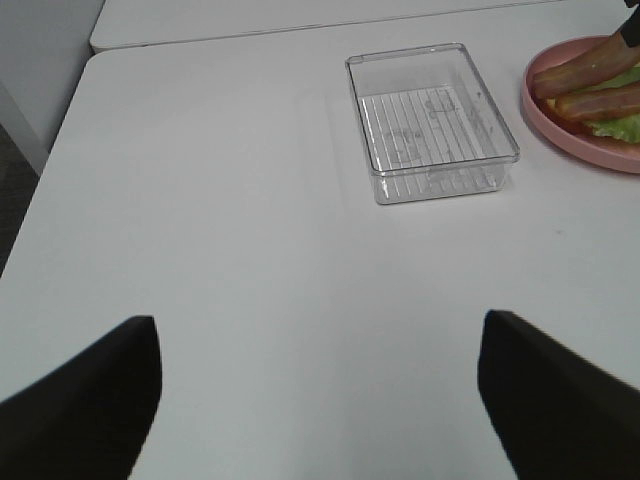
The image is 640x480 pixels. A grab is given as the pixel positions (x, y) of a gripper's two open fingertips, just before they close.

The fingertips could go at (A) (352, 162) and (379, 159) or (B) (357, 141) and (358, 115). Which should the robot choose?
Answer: A

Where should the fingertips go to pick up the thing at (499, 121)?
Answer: [[457, 122], [507, 116]]

